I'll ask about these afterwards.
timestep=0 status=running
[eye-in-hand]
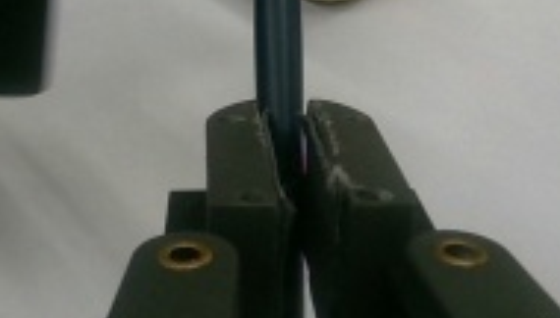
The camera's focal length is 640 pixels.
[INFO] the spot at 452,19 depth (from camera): 31.4 centimetres
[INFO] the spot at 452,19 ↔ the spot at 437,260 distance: 26.3 centimetres
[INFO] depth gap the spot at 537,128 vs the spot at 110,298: 5.2 centimetres
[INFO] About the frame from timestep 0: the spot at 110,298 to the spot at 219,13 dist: 16.6 centimetres
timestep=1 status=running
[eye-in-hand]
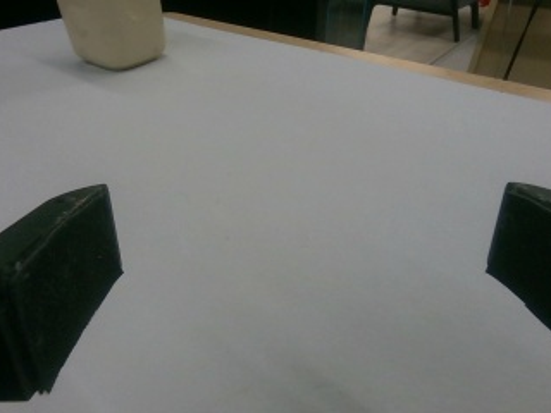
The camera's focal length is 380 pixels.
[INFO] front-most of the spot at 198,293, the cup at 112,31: The spot at 198,293
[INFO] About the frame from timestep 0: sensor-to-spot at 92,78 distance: 28.8 centimetres
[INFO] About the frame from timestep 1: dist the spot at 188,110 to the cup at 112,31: 13.1 centimetres
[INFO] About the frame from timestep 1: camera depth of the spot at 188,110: 32.0 centimetres
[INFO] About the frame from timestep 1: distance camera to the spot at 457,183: 23.7 centimetres
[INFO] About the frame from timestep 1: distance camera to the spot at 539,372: 14.0 centimetres
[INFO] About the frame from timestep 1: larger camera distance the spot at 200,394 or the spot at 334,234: The spot at 334,234
